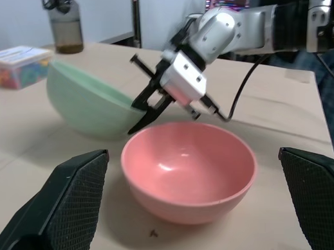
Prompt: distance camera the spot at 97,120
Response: Somewhere near 12.8 in.

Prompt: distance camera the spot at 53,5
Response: Somewhere near 29.3 in.

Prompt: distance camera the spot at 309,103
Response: Somewhere near 20.5 in.

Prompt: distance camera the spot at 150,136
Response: Somewhere near 12.7 in.

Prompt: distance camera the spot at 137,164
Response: Somewhere near 11.8 in.

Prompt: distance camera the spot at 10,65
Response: Somewhere near 22.1 in.

